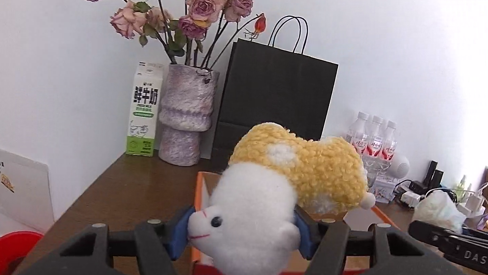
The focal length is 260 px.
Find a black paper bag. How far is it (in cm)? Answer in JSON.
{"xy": [287, 88], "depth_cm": 58.0}
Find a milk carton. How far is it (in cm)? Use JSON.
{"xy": [148, 79], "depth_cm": 56.4}
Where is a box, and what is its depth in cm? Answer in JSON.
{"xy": [201, 262], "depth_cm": 22.3}
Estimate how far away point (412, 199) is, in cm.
64.8
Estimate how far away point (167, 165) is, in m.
0.598
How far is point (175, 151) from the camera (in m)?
0.604
